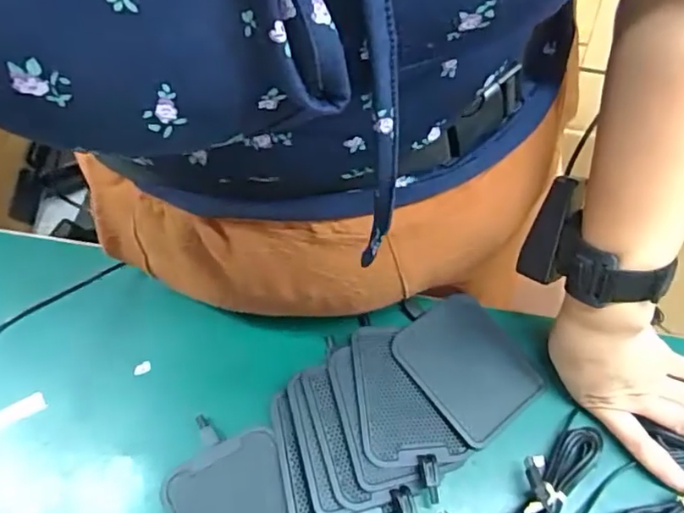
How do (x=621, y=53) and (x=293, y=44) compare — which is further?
(x=621, y=53)

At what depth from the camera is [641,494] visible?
36.9 centimetres

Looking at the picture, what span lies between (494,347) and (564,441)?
8.4 cm

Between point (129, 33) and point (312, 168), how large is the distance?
0.427 feet

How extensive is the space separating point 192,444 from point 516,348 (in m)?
0.247

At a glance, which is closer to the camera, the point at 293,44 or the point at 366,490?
the point at 293,44

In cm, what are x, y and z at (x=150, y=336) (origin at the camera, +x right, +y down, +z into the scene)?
(-14.0, 6.1, 45.6)

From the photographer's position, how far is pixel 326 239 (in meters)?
0.318

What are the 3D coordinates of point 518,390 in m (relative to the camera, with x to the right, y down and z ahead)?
(0.130, 0.099, 0.405)

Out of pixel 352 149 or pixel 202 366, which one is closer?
pixel 352 149

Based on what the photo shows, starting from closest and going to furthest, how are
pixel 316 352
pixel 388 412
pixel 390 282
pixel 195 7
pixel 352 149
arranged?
pixel 195 7 → pixel 352 149 → pixel 390 282 → pixel 388 412 → pixel 316 352

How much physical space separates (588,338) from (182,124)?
0.852 feet

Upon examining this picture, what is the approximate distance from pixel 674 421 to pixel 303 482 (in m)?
0.255

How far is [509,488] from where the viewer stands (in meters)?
0.377

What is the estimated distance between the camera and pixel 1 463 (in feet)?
1.361

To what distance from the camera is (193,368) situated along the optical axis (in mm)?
448

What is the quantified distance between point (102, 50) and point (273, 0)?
0.144 ft

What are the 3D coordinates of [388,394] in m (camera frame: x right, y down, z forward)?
(0.033, 0.096, 0.395)

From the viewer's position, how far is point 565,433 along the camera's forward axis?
14.79 inches

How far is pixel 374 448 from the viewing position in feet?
1.226

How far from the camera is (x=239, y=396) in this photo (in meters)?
0.435

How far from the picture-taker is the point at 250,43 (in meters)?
0.166

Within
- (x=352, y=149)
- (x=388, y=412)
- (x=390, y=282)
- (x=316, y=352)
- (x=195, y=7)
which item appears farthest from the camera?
(x=316, y=352)
